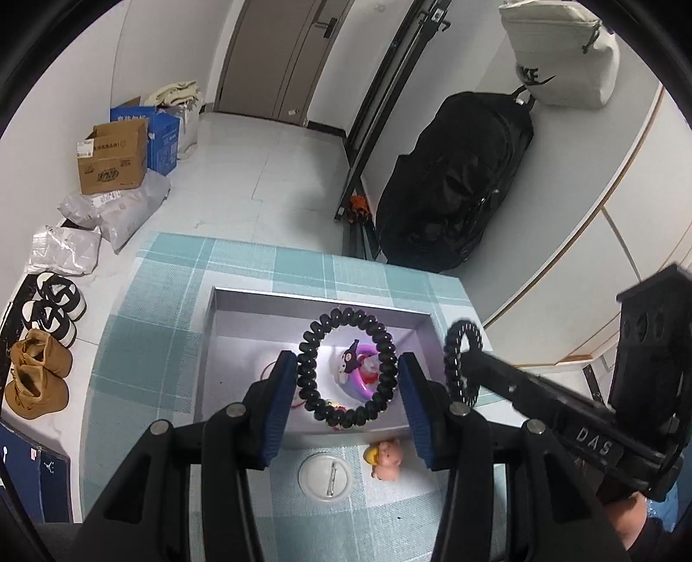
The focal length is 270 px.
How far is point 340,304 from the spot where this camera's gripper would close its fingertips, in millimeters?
78

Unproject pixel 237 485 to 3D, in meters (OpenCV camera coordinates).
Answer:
(-0.025, 0.045, 0.047)

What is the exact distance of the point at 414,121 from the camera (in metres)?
0.885

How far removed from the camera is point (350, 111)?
1954 mm

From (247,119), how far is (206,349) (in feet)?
7.762

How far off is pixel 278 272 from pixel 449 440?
0.251 metres

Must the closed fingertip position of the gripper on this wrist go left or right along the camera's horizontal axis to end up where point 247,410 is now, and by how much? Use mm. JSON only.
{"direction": "left", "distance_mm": 31}

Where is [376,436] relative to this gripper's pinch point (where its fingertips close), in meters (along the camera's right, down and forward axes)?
(0.020, 0.060, 0.028)

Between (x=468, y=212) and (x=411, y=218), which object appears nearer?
(x=468, y=212)

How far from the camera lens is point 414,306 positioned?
326 millimetres

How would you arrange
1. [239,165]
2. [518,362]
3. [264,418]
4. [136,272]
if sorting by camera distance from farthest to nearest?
1. [239,165]
2. [518,362]
3. [136,272]
4. [264,418]

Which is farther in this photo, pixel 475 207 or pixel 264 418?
pixel 475 207

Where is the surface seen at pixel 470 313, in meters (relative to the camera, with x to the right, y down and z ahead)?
(0.182, 0.027, 0.358)

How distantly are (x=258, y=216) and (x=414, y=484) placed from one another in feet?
3.441

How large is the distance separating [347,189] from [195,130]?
98.6 centimetres

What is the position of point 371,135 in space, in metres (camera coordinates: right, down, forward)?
(0.094, -0.589, 0.859)

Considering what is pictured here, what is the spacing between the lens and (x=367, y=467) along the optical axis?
18.0cm

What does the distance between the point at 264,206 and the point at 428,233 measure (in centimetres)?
80.6

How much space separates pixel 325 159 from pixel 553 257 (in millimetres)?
1635

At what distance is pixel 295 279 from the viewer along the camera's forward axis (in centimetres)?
28.6

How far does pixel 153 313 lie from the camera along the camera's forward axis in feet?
0.635

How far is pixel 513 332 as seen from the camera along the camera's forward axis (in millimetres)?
565

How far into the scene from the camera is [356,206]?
114.5 cm

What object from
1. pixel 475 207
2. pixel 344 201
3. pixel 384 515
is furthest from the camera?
pixel 344 201

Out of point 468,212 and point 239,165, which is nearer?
point 468,212

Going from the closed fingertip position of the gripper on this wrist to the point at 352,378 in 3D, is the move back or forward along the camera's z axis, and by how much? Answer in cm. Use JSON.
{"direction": "forward", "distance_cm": 7.5}

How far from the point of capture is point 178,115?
85.8 cm
